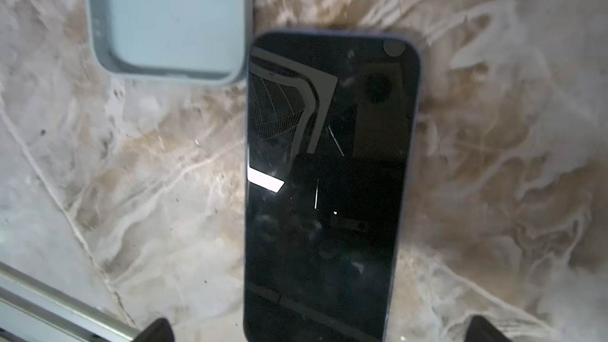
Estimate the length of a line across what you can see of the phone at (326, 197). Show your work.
True size ~ 7.0 cm
Edges: (246, 187), (401, 207)
Size in the image = sqrt((401 - 246)**2 + (207 - 187)**2) = 156 px
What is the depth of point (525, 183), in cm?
12.4
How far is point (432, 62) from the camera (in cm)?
12.2
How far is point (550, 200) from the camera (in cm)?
12.4
